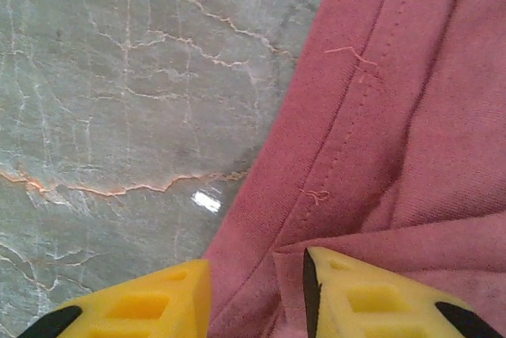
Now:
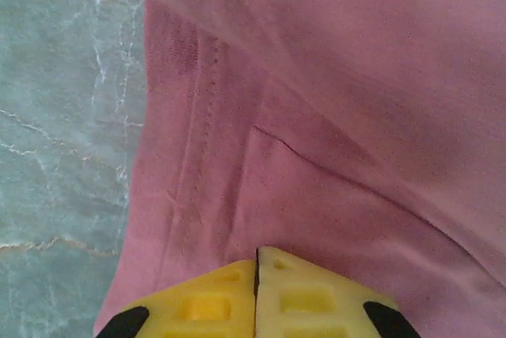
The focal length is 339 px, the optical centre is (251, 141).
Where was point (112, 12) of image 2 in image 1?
out of view
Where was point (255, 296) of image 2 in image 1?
on the gripper
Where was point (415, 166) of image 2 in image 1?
out of view
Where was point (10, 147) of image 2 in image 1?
[215, 58]
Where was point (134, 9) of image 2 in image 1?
out of view
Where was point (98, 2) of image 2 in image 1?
out of view
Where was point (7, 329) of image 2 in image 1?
hidden
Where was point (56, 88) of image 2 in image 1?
out of view
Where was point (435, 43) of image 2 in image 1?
out of view
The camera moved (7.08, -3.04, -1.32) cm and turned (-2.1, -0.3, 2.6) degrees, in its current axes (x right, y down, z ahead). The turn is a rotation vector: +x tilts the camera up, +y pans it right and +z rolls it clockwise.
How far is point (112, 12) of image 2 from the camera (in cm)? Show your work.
In image 1: out of view, so can't triangulate
Estimated depth ≈ 9.5 cm
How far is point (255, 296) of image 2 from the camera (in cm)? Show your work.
In image 1: it moves with the camera, so can't triangulate
Estimated depth ≈ 6.6 cm
